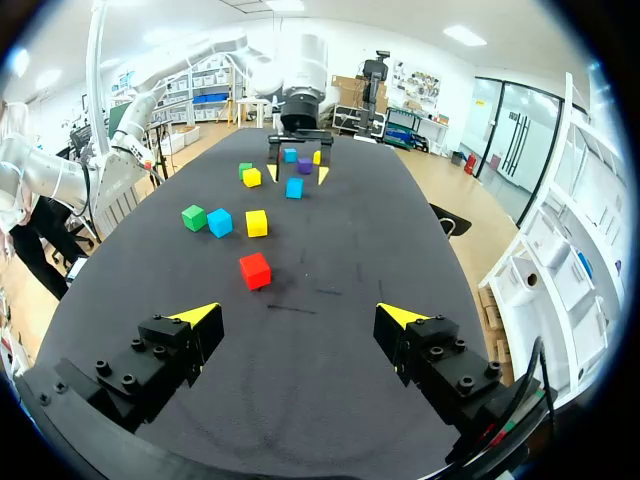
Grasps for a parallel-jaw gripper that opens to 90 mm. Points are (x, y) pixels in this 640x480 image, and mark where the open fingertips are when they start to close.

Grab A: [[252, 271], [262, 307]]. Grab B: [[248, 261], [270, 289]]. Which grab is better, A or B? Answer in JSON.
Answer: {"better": "B", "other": "finger_hits_object"}

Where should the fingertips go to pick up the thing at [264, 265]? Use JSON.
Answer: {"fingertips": [[237, 282], [274, 269]]}

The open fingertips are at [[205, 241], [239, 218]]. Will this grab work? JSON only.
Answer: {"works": true}

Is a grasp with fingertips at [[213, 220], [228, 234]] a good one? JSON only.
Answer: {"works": true}

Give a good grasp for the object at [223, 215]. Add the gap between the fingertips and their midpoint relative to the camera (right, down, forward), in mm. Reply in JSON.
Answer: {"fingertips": [[203, 235], [234, 218]], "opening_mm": 64, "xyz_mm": [-143, -10, 328]}

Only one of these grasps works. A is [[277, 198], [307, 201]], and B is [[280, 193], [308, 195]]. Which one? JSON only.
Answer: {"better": "B", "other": "misses"}

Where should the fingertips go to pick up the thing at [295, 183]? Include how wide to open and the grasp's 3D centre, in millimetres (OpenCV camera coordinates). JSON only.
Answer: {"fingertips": [[281, 190], [306, 193]], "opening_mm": 52, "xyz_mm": [-24, -84, 428]}

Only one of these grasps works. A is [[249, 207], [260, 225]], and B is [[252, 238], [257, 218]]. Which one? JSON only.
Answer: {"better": "B", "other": "finger_hits_object"}

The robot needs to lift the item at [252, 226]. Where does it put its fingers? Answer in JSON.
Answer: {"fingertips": [[241, 229], [272, 227]]}

